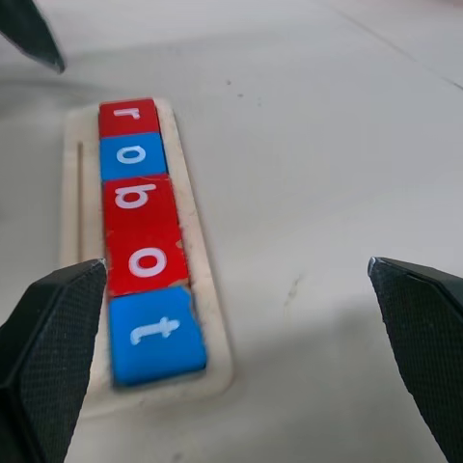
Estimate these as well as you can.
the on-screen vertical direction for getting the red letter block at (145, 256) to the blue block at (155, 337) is down
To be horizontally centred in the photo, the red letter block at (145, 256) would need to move right.
